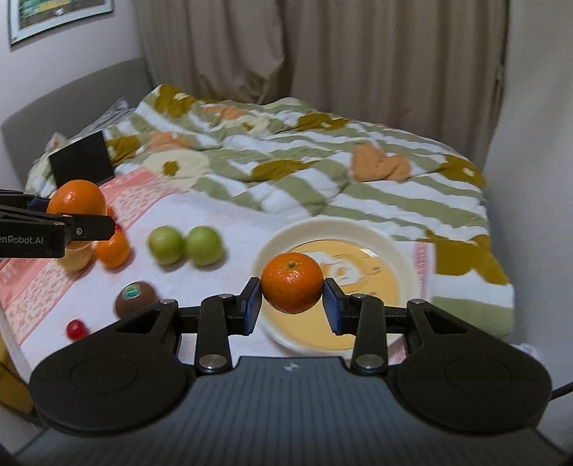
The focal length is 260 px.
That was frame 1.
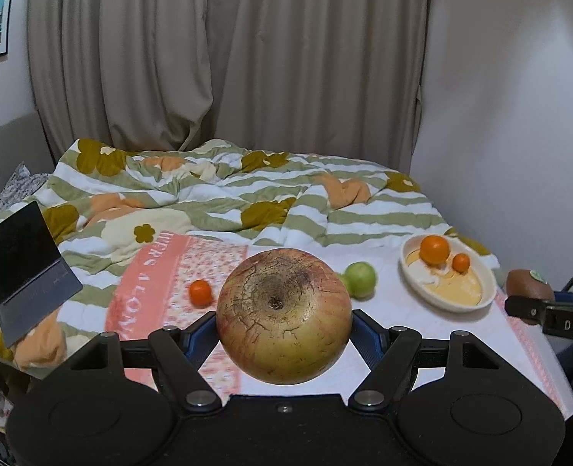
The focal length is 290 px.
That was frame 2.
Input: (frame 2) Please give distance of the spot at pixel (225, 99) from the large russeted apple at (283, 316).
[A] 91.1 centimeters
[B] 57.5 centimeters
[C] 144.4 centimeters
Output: C
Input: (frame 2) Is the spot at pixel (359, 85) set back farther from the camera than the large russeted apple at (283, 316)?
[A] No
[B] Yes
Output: B
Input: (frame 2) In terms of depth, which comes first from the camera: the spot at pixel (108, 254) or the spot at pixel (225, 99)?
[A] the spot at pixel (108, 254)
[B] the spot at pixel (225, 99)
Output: A
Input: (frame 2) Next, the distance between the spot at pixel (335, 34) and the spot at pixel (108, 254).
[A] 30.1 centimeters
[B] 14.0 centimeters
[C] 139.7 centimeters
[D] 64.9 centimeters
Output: C
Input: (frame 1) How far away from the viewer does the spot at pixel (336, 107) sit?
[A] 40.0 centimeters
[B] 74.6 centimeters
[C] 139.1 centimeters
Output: C
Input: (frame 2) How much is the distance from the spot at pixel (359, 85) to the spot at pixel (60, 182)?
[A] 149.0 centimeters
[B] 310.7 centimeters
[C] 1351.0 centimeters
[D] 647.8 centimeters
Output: A
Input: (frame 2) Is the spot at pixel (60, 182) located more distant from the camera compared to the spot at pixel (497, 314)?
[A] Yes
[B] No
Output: A
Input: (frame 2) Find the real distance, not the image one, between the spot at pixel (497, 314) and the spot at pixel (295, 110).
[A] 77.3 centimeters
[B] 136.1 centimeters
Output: B
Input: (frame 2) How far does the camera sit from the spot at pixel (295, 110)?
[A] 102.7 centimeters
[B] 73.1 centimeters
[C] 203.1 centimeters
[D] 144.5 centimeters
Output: D
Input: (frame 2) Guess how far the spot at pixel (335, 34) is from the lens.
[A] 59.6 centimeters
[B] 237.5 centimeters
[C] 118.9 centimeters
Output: C
